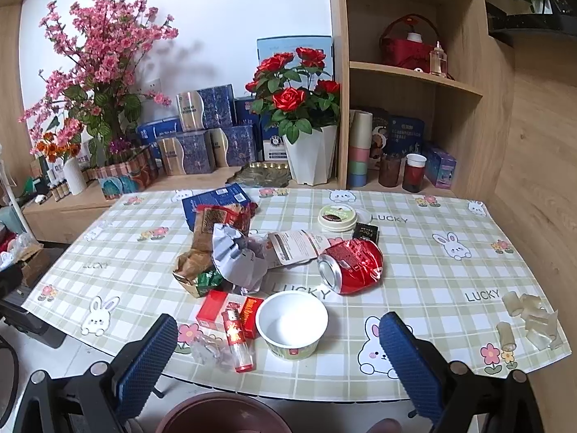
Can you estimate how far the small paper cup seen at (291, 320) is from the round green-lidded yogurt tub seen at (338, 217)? roughly 264 mm
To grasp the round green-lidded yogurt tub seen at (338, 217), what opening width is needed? roughly 85 mm
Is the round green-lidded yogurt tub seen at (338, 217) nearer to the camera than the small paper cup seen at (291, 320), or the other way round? the small paper cup
